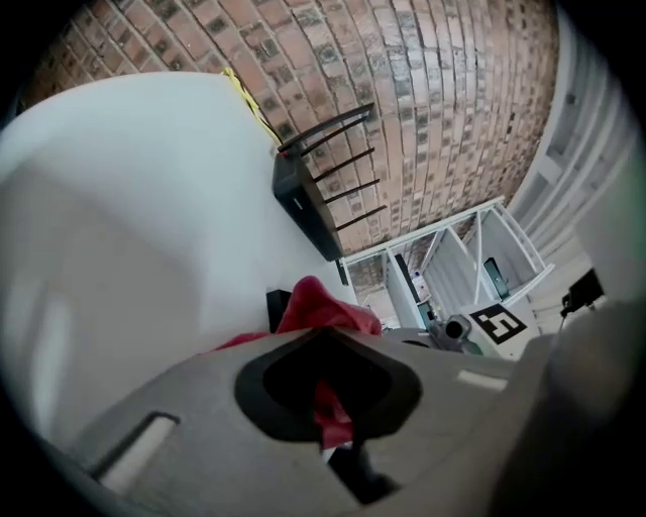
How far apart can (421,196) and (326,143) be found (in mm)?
542

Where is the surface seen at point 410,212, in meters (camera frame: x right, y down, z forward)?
(0.476, -0.228, 0.739)

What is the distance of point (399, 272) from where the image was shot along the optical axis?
0.79 meters

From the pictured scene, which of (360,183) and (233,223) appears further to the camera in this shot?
(360,183)

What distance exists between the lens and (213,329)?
0.07m

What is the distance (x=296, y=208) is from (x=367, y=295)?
178.6 centimetres

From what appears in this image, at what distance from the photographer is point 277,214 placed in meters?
0.20

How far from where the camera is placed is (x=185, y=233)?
6.8 cm

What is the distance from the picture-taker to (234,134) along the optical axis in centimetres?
14.8

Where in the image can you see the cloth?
[323,304]

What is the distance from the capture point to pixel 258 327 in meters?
0.10

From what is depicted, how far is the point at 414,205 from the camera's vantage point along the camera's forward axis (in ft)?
2.28

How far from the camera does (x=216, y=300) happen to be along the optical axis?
7.5 centimetres

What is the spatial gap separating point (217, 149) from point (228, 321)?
0.497 feet

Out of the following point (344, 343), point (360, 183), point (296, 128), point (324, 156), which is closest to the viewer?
point (344, 343)

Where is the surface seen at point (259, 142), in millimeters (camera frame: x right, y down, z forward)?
(-110, -200, 224)

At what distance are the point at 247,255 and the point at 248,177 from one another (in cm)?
10.3

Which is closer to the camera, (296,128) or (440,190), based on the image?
(296,128)
